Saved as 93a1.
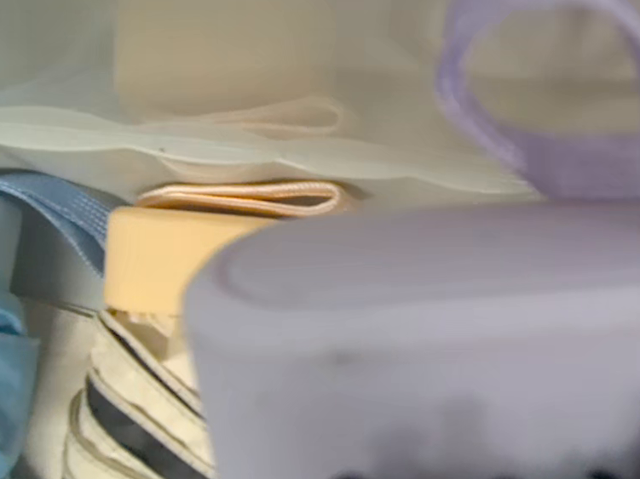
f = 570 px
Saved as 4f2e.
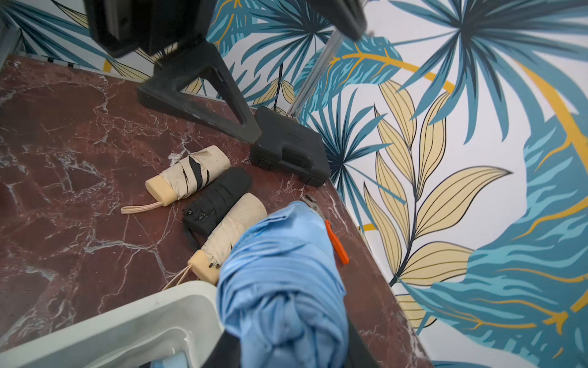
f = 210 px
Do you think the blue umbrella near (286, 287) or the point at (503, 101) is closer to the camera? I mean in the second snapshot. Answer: The blue umbrella near (286, 287) is closest.
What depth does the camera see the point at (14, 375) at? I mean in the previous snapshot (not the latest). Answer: 15.9 cm from the camera.
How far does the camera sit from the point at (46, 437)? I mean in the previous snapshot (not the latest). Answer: Somewhere near 17.3 cm.
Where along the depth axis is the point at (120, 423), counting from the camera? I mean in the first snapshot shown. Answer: It's about 14.4 cm away.
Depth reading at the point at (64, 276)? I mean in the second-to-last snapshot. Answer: The depth is 17.0 cm.
